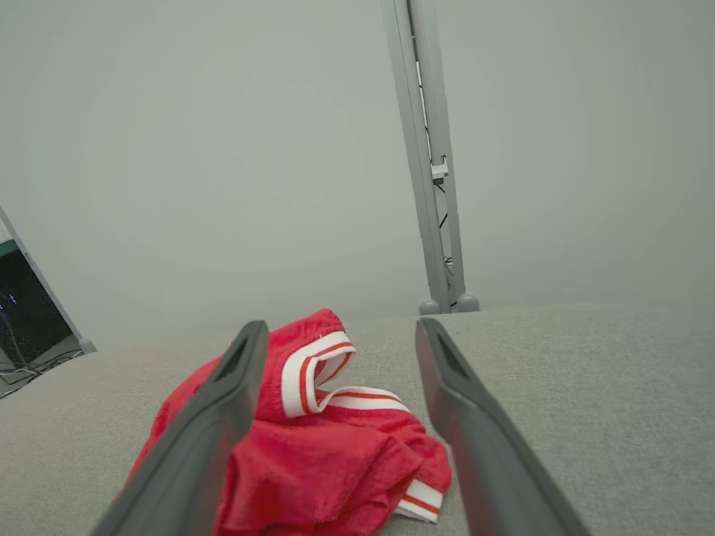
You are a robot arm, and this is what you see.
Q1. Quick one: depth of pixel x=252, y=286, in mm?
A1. 789mm

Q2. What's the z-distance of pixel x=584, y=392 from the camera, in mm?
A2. 271mm

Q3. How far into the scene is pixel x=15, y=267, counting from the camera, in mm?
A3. 1351mm

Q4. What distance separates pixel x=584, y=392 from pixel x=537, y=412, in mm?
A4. 40mm

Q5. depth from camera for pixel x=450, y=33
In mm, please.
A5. 542mm

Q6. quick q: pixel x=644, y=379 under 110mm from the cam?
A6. nope

